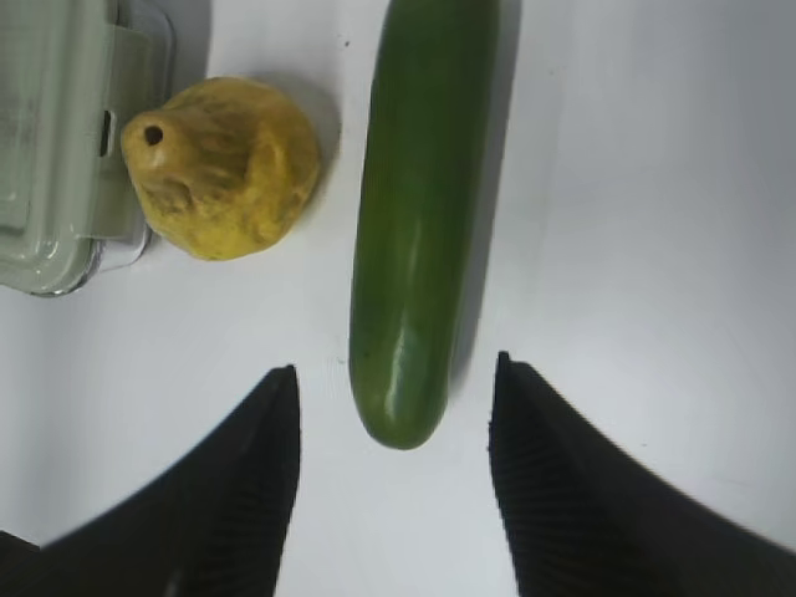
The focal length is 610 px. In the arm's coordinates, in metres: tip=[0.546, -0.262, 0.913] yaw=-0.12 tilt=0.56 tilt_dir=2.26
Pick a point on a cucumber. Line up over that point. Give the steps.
Cucumber: pixel (417, 212)
Where the gripper would land: (519, 326)
Offset right in the image: about -0.025 m
Offset up in the image: about 0.042 m
Image right, in the arm's axes = (cos(yaw), sin(yaw)) = (cos(-0.12), sin(-0.12)) = (0.993, -0.120)
Image up, in the arm's axes = (-sin(yaw), cos(yaw)) = (0.120, 0.993)
Move = offset right * image right + offset up * image up = -0.025 * (0.993, -0.120) + 0.042 * (0.120, 0.993) = (-0.020, 0.045) m
New position = tip + move = (0.546, -0.262) + (-0.020, 0.045) = (0.526, -0.217) m
Length of the move = sqrt((-0.020)^2 + 0.045^2) = 0.049 m
Lined up to begin with (within 0.02 m)? 0.049 >= 0.02, so no
